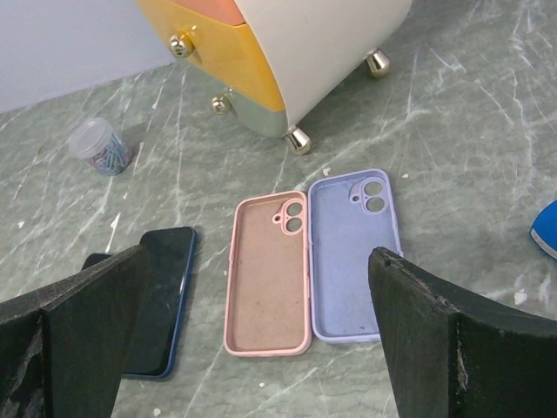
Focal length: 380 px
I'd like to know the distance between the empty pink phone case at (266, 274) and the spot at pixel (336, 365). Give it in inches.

about 3.9 in

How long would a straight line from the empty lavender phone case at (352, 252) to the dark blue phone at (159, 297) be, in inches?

about 7.5 in

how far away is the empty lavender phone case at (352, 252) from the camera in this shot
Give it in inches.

about 12.8 in

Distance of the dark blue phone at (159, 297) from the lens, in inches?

about 14.4 in

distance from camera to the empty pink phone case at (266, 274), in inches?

about 13.6 in

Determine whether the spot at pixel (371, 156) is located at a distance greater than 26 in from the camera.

no

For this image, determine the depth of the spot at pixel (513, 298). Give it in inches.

about 10.6 in

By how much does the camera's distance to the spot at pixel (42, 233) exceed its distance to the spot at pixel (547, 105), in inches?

about 6.4 in

